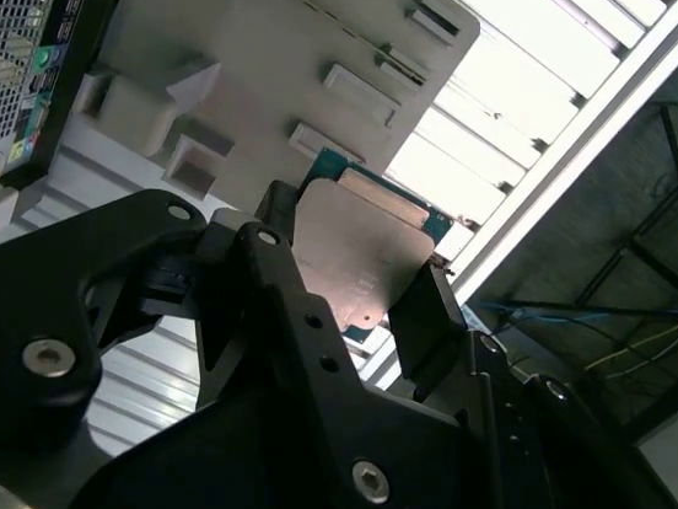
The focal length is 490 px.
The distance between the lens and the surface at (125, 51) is 334 millimeters.
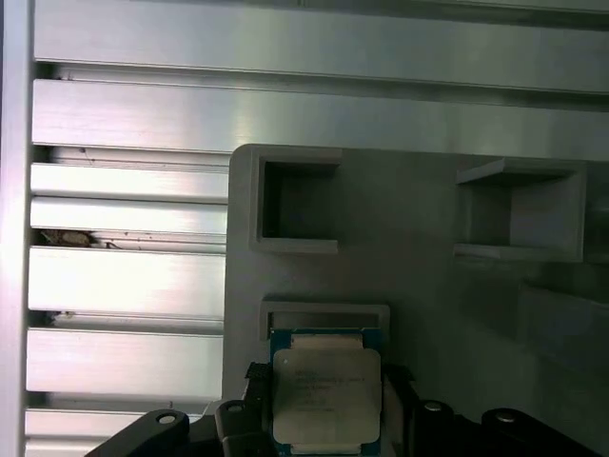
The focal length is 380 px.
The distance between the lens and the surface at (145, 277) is 181 millimeters.
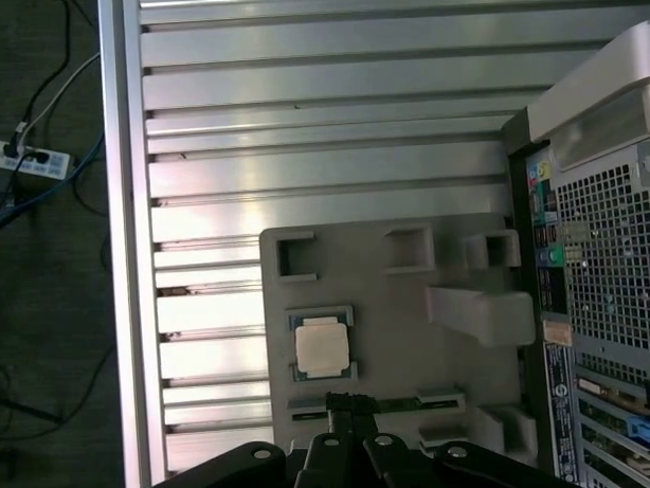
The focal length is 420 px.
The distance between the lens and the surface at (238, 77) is 378 millimeters.
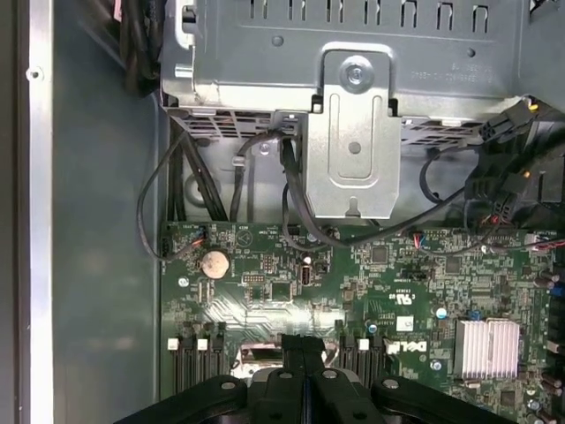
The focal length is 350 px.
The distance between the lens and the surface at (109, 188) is 172 millimeters.
